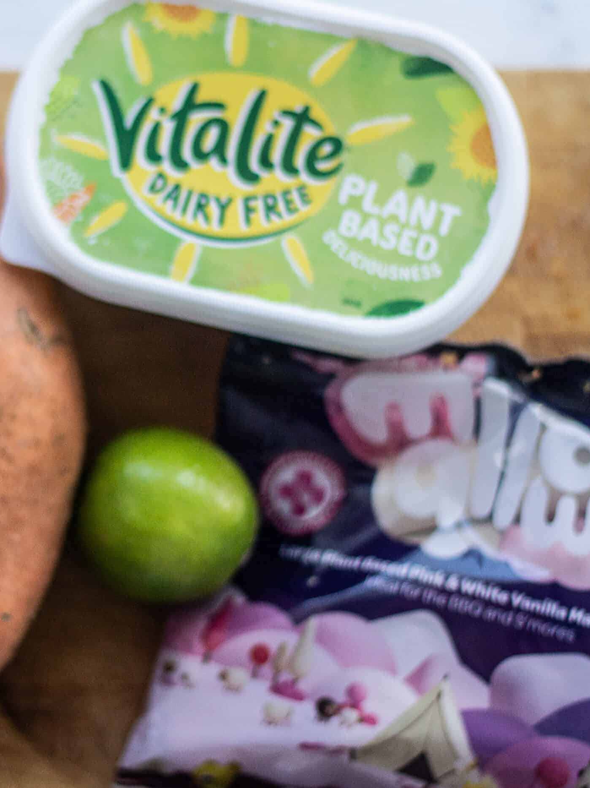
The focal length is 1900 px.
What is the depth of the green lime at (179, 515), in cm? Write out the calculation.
Edge pixels: (78, 517), (258, 517)
Real span ≈ 5.1 cm
Apparent span = 258 − 78 = 180 px
Distance from the camera = focal length × real span / apparent span = 1900 × 5.1 / 180 = 53.8 cm
